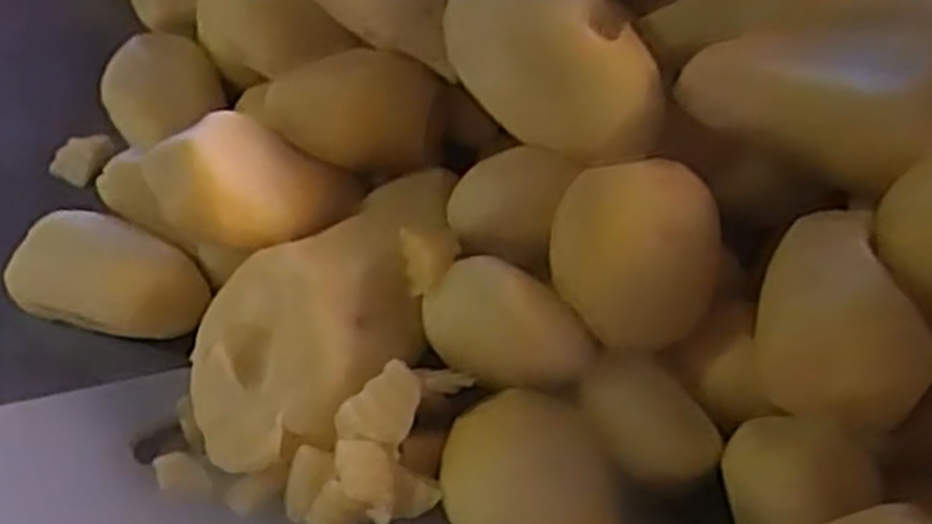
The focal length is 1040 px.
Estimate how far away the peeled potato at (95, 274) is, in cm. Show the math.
Edge pixels: (14, 250), (209, 302)
Actual span ≈ 9.0 cm
Span in the image = sqrt((209 - 14)^2 + (302 - 250)^2) = 202 px
Distance from the camera = focal length * actual span / span in the image = 1040 * 9.0 / 202 = 46.3 cm
